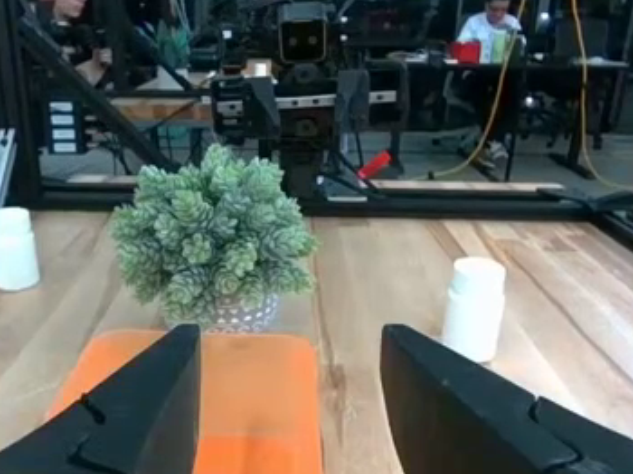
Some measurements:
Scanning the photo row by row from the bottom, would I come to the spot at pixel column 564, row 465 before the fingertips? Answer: yes
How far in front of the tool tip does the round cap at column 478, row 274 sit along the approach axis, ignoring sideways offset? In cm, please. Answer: 29.7
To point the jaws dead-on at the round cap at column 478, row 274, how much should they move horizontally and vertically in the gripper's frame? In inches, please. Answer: right by 6.1; down by 4.1
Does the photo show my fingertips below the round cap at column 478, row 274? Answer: yes
